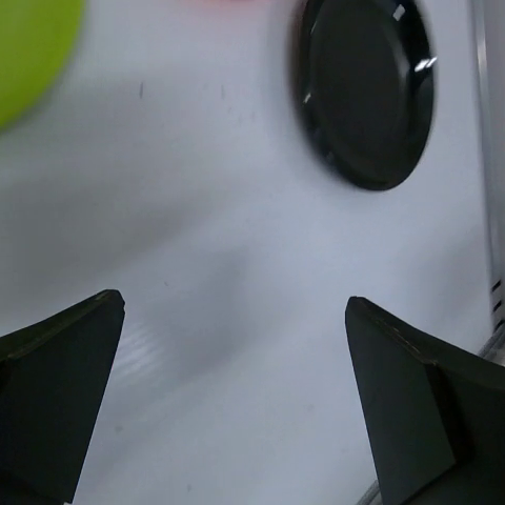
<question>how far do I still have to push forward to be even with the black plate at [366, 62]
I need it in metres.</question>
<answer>Approximately 0.204 metres.</answer>
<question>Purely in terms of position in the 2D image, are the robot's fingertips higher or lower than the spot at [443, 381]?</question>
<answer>The robot's fingertips are higher in the 2D image.</answer>
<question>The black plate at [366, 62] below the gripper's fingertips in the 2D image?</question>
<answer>No.</answer>
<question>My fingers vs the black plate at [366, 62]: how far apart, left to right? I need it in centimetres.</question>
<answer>Looks like 8.6 centimetres right.</answer>
